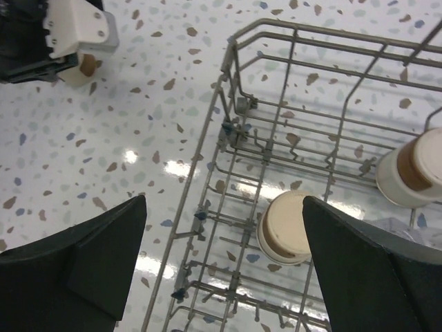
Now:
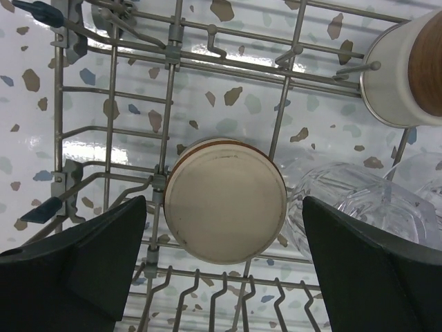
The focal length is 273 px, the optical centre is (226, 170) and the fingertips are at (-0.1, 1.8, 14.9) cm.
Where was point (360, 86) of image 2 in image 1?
[376, 181]
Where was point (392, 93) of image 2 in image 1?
[392, 181]
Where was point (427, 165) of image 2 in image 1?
[427, 234]
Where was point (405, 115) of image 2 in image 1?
[403, 195]
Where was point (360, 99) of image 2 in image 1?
[378, 192]
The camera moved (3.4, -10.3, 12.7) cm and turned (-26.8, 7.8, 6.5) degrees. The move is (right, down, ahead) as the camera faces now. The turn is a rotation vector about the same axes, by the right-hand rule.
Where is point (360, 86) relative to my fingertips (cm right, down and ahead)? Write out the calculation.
Match in image 1: (376, 181)
Lens distortion: small
With the camera's turn undone = (376, 181) rotated by (26.8, -7.8, -6.5) degrees = (336, 33)
Disparity in y = 33 - 86 = -53 px
Pixels from centre = 33 - 170 = -137 px
Depth = (focal length * move down - pixels from centre * move ahead) / disparity = (273 * (-10.3) - (-137) * 12.7) / (-53) = (-2811.9 - (-1739.9)) / (-53) = -1072 / (-53) = 20.2 cm
Right of the camera ~ 10.1 cm
Down from the camera ~ -6.2 cm
From the fingertips = (right, down, depth) - fingertips = (10.1, -6.2, 20.2) - (-0.1, 1.8, 14.9) = (10.2, -8.0, 5.3) cm
Between the fingers? no
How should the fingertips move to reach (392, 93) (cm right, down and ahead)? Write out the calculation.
Match in image 1: (392, 181)
Lens distortion: small
With the camera's turn undone = (392, 181) rotated by (26.8, -7.8, -6.5) degrees = (352, 31)
Disparity in y = 31 - 93 = -62 px
Pixels from centre = 31 - 170 = -139 px
Depth = (focal length * move down - pixels from centre * move ahead) / disparity = (273 * (-10.3) - (-139) * 12.7) / (-62) = (-2811.9 - (-1765.3)) / (-62) = -1046.6 / (-62) = 16.9 cm
Right of the camera ~ 10.5 cm
Down from the camera ~ -4.8 cm
From the fingertips = (right, down, depth) - fingertips = (10.5, -4.8, 16.9) - (-0.1, 1.8, 14.9) = (10.6, -6.6, 2.0) cm
Between the fingers? no
